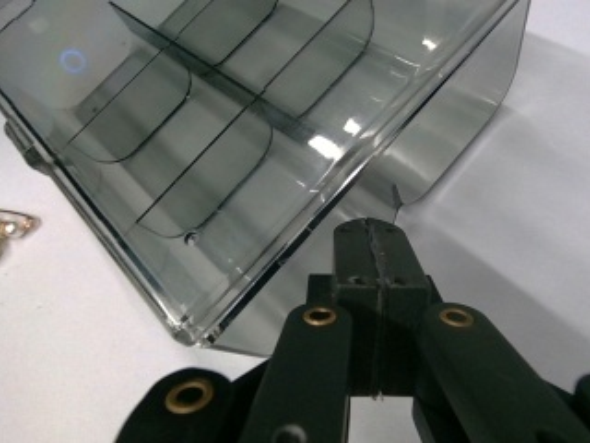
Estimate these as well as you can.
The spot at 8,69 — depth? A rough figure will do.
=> 8 inches
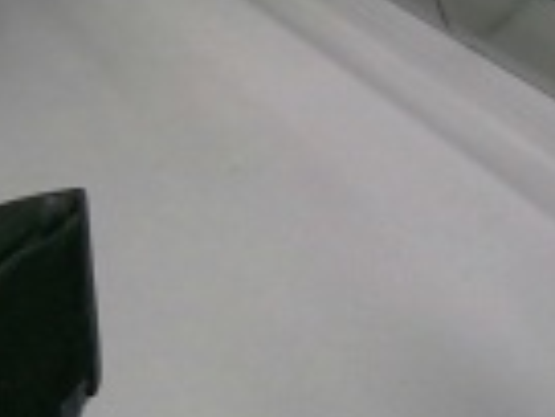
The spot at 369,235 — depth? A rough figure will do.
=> 8 inches
